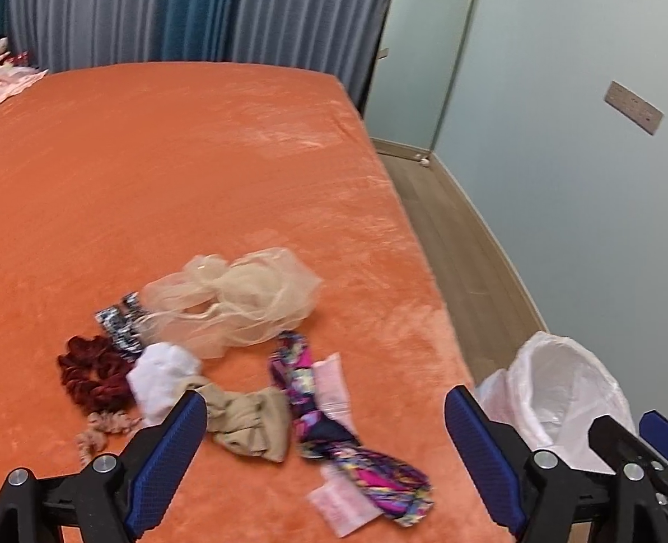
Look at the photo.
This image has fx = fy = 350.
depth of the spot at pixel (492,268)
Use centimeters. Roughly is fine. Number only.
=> 143
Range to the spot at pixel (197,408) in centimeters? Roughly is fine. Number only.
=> 10
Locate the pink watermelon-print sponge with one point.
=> Not in this picture
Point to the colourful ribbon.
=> (322,425)
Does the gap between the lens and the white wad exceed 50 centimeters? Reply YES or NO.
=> NO
